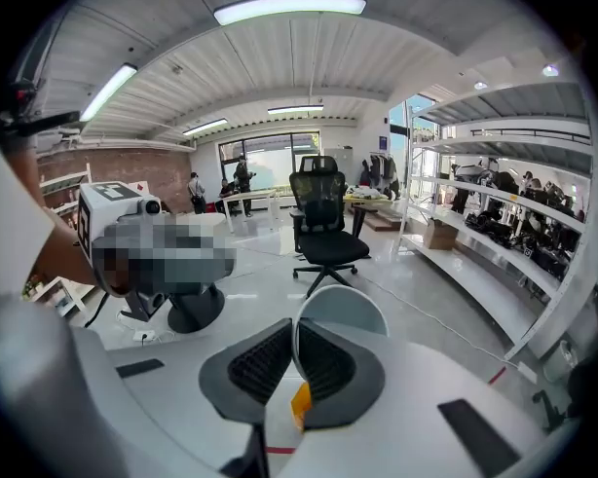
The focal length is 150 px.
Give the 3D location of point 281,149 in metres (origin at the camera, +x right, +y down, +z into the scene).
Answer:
(-0.560, -2.994, 4.511)

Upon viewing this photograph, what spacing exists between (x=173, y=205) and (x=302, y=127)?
466.1 cm

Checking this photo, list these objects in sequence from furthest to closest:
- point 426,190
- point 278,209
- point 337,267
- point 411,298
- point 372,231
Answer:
point 426,190
point 278,209
point 372,231
point 337,267
point 411,298

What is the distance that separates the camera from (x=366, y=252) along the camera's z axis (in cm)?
106.7

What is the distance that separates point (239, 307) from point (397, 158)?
645.8 cm

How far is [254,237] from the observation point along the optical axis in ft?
9.054

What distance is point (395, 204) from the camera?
3870mm

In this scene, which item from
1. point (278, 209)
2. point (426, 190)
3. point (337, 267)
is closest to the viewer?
point (337, 267)

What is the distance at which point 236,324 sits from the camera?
1036 mm

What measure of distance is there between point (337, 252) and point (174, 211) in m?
4.917

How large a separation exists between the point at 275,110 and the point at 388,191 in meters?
4.050

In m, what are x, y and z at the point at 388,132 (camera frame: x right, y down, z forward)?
(3.069, -3.691, 4.068)

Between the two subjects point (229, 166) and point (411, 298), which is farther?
point (229, 166)

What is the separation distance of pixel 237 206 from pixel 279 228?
2568 millimetres

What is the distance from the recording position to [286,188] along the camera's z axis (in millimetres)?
5035

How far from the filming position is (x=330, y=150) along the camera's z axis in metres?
3.992

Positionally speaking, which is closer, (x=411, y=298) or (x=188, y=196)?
(x=411, y=298)

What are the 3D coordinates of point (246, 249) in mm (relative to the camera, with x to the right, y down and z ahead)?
(-839, 170, 2297)

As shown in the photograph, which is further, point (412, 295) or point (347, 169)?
point (347, 169)

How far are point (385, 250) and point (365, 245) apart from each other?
111.1cm

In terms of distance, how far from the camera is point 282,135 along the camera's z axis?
4.324 metres

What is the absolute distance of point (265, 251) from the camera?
2.178 meters

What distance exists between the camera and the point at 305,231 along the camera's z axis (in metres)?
1.400
